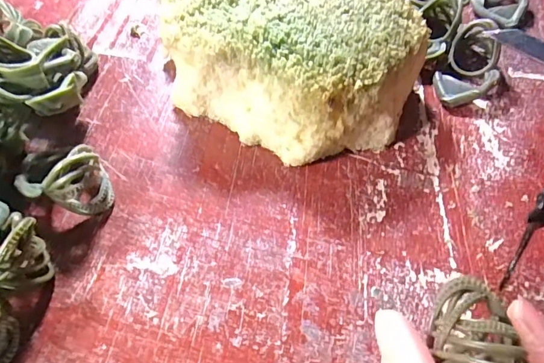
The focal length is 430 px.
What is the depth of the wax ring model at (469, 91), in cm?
21.3
